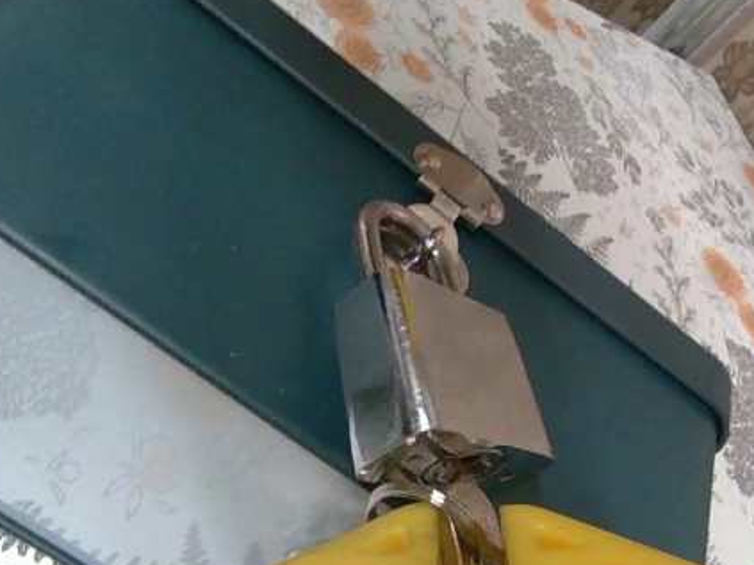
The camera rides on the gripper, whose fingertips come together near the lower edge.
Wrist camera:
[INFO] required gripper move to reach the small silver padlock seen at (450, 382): 0.00 m to the left, 0.02 m up and 0.01 m forward
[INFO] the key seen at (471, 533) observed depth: 0.09 m
